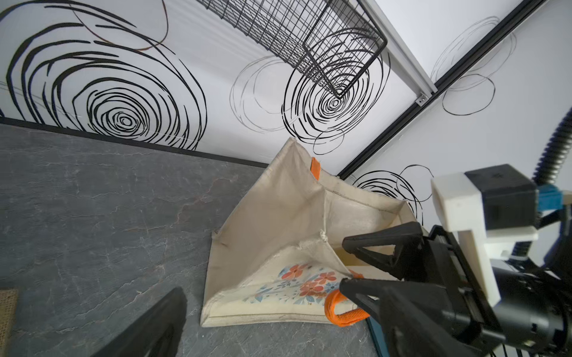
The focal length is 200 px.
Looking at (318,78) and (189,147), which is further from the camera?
(189,147)

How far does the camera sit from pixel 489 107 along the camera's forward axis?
572mm

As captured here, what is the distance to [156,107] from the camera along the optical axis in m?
0.410

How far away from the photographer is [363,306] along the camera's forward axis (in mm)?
181

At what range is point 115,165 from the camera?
1.175 feet

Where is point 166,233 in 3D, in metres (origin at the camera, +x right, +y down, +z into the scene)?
(-0.200, 0.084, 0.341)

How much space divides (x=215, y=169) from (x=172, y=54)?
229mm

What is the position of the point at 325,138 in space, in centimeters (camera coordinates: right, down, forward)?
(14.2, -13.4, 68.2)

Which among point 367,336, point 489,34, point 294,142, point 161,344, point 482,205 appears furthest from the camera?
point 489,34

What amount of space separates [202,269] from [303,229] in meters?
0.221

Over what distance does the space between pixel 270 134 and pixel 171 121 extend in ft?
0.832

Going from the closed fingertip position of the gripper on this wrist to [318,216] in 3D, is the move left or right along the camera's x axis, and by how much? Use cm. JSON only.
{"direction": "right", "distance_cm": 3.5}

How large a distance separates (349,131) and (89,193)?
0.682m

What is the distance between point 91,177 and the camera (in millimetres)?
326

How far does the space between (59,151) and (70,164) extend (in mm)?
29

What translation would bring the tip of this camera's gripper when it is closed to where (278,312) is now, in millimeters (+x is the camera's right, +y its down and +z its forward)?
(-9, 176, 270)

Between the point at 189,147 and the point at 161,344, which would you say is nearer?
the point at 161,344

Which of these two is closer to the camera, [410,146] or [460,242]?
[460,242]

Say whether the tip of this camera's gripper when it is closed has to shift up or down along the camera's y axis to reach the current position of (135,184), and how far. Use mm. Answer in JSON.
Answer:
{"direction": "up", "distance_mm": 43}

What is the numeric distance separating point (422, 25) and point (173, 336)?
2.199 feet

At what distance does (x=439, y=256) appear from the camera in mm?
177

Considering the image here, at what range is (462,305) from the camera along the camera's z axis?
0.142m

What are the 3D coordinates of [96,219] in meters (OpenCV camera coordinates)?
(-0.279, 0.054, 0.297)

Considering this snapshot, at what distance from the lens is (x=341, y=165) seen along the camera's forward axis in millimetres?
852

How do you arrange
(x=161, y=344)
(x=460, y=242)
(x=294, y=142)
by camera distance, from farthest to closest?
1. (x=294, y=142)
2. (x=460, y=242)
3. (x=161, y=344)

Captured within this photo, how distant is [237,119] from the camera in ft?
1.649

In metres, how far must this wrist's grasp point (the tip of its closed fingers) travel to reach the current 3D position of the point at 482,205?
0.133
